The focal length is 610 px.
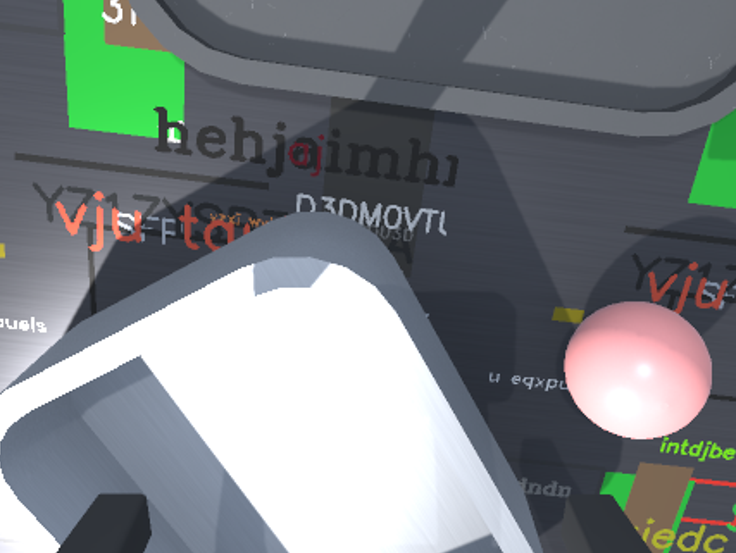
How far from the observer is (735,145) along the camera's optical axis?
0.174 metres

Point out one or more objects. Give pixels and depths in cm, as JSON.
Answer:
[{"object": "tray", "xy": [281, 474], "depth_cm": 21.5}, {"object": "ball", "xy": [638, 369], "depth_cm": 16.0}]

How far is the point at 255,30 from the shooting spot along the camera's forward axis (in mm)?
164

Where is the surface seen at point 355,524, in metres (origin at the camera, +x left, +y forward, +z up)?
(0.004, 0.223, -0.090)

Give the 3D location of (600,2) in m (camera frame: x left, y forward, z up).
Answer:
(-0.061, 0.159, 0.072)

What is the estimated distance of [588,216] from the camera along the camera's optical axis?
183 millimetres

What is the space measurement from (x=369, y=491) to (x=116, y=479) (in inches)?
3.42

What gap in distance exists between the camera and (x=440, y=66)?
166mm

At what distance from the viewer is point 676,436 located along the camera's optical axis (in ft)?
0.688

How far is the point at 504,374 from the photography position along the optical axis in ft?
0.665

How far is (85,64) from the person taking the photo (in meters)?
0.171

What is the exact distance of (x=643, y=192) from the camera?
7.08 inches

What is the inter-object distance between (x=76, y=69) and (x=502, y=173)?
124 millimetres

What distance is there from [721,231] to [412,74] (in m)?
0.105
